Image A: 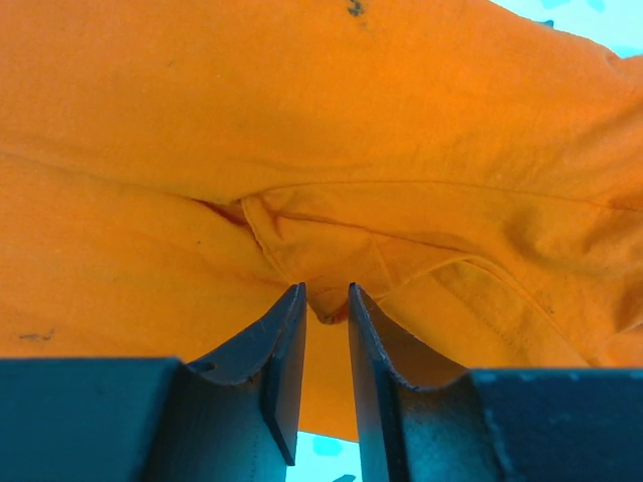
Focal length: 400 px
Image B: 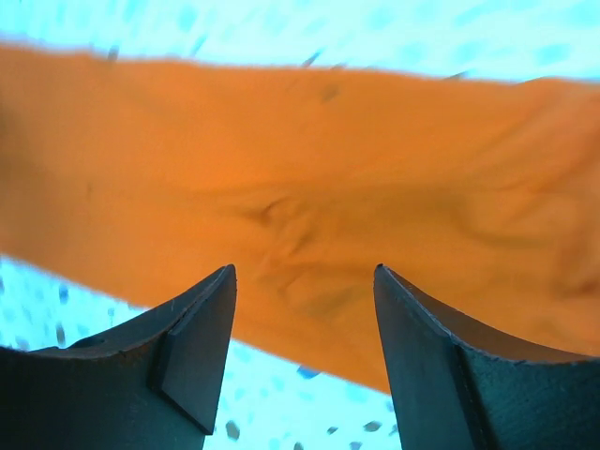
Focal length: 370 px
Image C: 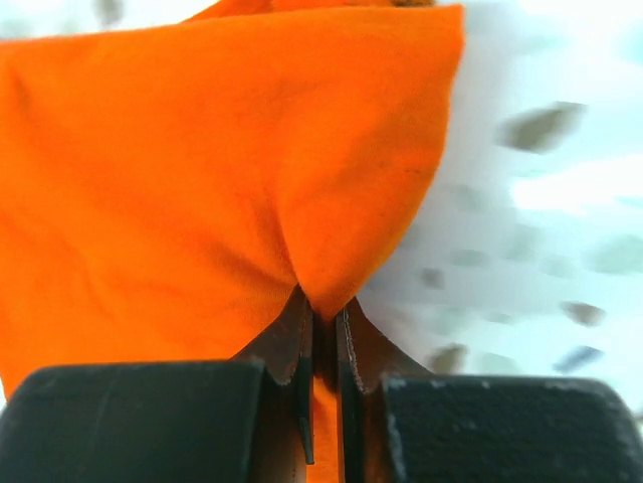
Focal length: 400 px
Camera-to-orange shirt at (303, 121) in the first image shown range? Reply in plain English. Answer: As far as I can tell, the orange shirt at (303, 121) in the first image shown is 159 mm from the camera.
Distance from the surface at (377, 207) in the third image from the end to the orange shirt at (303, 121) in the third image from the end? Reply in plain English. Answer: The surface at (377, 207) in the third image from the end lies at a distance from the orange shirt at (303, 121) in the third image from the end of about 47 mm.
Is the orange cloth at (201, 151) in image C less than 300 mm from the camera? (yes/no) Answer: Yes
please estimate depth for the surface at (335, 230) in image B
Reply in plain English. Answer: Relative to the camera, the surface at (335, 230) in image B sits at a depth of 253 mm.
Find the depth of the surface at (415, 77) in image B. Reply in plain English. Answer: Measured from the camera, the surface at (415, 77) in image B is 224 mm away.
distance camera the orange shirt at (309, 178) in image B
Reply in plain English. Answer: Measured from the camera, the orange shirt at (309, 178) in image B is 252 mm away.
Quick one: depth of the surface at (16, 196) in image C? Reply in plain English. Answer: The camera depth at the surface at (16, 196) in image C is 144 mm.
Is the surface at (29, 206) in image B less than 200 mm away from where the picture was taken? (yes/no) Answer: No
